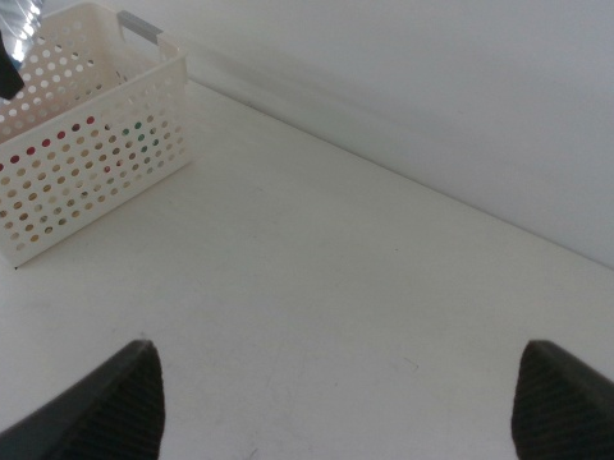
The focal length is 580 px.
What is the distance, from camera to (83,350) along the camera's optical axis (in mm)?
514

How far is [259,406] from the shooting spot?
0.481 meters

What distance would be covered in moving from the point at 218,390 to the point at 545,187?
37.1cm

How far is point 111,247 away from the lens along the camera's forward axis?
600mm

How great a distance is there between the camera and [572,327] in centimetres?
54.2

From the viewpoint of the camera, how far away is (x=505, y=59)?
521 mm

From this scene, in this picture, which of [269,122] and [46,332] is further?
[269,122]

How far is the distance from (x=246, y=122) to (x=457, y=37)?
312mm

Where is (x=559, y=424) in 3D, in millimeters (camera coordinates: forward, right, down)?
(100, 43, 33)

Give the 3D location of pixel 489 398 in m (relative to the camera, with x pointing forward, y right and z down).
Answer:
(0.491, 0.154, 0.142)

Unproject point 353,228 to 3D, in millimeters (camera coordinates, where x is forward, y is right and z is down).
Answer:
(627, 51, -2)

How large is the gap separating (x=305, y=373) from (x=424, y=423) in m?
0.107

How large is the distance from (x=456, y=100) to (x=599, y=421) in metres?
0.526

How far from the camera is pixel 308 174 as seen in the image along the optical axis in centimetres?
68.7

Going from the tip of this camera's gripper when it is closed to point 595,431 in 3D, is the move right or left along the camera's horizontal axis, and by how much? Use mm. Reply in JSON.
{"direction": "right", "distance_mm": 38}

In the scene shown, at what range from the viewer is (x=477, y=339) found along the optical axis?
53.1 centimetres

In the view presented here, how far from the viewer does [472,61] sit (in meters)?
0.542

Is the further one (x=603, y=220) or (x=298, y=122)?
(x=298, y=122)

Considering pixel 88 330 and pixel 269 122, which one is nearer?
pixel 88 330

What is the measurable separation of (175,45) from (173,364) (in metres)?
0.326

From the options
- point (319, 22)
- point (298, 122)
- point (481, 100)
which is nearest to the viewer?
point (481, 100)

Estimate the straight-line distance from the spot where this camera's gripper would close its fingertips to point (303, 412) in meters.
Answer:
0.378

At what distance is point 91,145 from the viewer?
1.829 ft

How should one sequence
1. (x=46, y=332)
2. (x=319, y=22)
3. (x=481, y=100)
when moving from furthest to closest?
(x=319, y=22), (x=481, y=100), (x=46, y=332)

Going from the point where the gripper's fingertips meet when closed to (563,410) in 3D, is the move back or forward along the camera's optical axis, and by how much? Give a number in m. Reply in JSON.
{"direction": "back", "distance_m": 0.021}

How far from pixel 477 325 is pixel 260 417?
0.718 feet

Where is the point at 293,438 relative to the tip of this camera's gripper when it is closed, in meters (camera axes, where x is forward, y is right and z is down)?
(0.343, -0.017, 0.134)
